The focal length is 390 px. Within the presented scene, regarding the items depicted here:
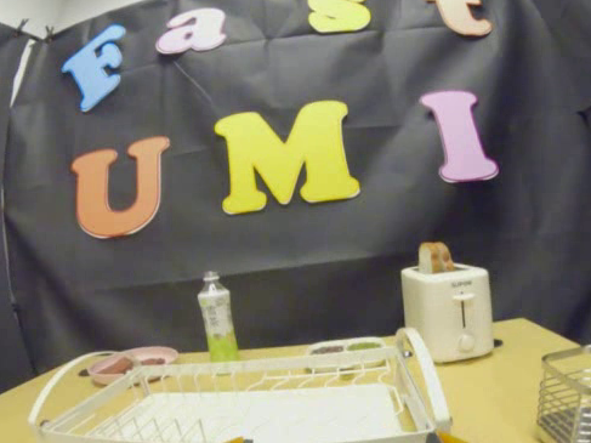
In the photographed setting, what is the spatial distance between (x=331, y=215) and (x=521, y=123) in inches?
25.02

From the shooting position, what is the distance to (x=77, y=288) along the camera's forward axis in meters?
0.991

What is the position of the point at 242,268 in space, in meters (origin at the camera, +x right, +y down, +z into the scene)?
(-0.136, 0.134, 0.979)

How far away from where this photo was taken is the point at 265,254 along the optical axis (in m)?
0.981

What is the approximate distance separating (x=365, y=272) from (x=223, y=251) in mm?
363

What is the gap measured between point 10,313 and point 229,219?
2.573 ft

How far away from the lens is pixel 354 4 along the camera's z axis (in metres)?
1.080

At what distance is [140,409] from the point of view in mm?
466

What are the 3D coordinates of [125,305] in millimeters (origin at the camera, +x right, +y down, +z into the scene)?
(-472, 241, 980)

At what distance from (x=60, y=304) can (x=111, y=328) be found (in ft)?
0.648

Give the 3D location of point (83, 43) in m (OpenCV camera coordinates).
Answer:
(-0.788, -0.797, 1.121)

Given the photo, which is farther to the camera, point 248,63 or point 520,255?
point 248,63

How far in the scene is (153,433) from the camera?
38.6 cm

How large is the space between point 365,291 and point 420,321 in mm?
314

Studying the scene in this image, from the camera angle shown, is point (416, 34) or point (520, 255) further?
point (416, 34)

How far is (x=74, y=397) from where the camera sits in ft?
1.878

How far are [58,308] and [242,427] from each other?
874 mm

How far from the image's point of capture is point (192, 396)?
0.511 metres

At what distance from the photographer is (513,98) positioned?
970mm

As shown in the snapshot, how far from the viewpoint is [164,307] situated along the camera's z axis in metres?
0.975
